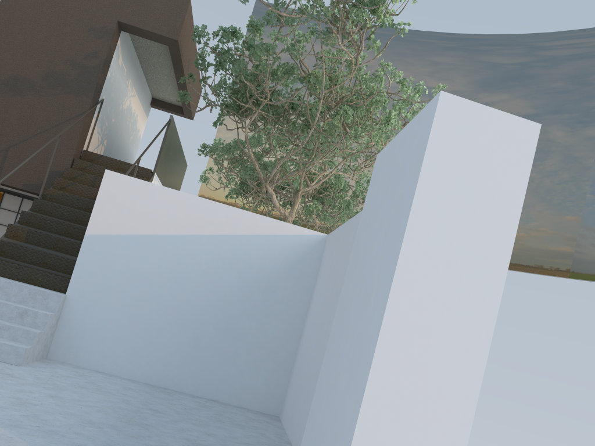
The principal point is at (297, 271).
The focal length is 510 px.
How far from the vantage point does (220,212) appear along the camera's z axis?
610 centimetres

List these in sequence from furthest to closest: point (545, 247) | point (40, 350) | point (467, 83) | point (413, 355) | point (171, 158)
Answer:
point (467, 83)
point (545, 247)
point (171, 158)
point (40, 350)
point (413, 355)

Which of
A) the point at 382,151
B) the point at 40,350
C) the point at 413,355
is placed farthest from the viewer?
the point at 40,350

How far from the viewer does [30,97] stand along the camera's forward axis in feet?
26.1

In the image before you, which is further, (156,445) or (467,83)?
(467,83)

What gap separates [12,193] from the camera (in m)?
8.53

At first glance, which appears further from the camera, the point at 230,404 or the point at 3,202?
the point at 3,202

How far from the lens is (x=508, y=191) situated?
225 cm

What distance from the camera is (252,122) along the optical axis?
8.27 meters

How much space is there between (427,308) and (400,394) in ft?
1.24

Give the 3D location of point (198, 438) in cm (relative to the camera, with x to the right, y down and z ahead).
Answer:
(-81, 136, 417)

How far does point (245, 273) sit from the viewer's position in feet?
20.0

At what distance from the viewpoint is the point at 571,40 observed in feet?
59.2

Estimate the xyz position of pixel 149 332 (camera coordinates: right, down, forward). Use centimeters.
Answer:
(-171, 70, 589)

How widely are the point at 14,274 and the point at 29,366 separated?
134cm

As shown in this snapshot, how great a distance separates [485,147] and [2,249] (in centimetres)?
585

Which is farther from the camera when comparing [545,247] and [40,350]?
[545,247]

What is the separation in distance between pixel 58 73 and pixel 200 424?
6315 mm

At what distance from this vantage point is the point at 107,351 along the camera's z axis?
5822 millimetres

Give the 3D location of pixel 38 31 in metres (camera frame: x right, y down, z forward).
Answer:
(-4.06, -3.77, 8.03)

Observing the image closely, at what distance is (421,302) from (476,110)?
88 cm

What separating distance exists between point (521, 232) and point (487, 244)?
16.7 metres

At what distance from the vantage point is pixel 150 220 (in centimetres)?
598
